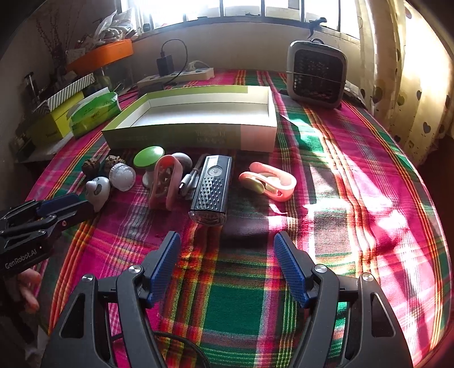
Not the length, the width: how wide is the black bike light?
About 0.025 meters.

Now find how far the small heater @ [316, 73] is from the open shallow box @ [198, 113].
About 0.229 meters.

